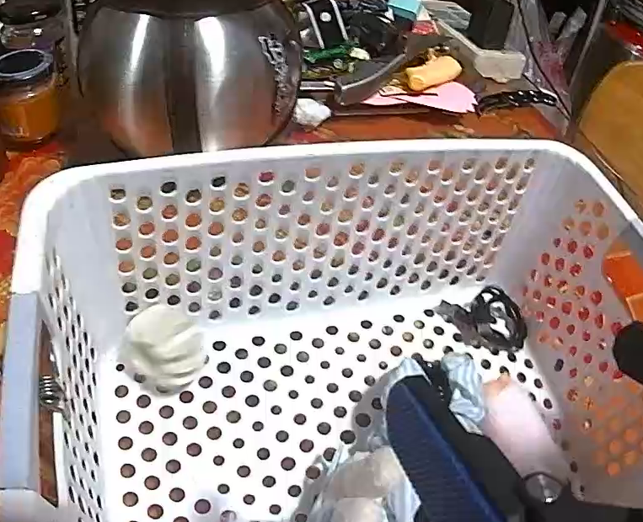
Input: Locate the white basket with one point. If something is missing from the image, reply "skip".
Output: <286, 172>
